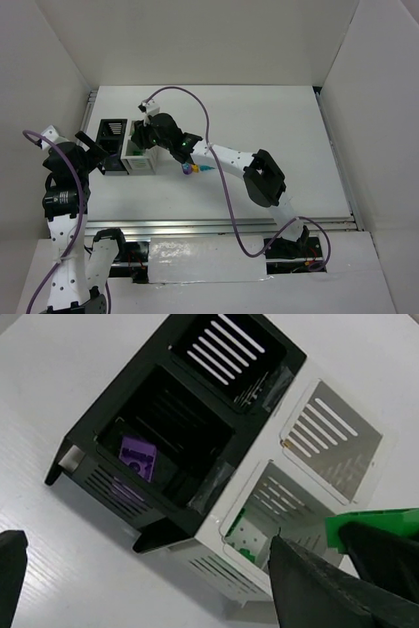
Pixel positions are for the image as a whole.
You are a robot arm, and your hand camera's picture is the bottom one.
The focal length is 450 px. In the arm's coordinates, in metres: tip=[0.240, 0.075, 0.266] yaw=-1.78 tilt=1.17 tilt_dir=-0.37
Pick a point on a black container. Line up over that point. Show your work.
Black container: at (98, 481)
Going straight down, the gripper lands at: (49, 584)
Gap right in the image ≈ 0.023 m
Gap up in the image ≈ 0.076 m
Image right, in the arm's axes = (cos(yaw), sin(yaw)) = (cos(-1.78), sin(-1.78)) = (-0.208, -0.978)
Image up, in the arm's axes = (-sin(yaw), cos(yaw)) = (0.978, -0.208)
Move = gap right × image right + gap up × image up = 0.023 × (-0.208, -0.978) + 0.076 × (0.978, -0.208) = (0.070, -0.038) m
Goal = tip + move = (0.240, 0.075) + (0.070, -0.038) = (0.310, 0.037) m
Length of the move = √(0.070² + (-0.038)²) = 0.080 m
Lined up before the move (within 0.02 m)? 0.080 ≥ 0.02, so no
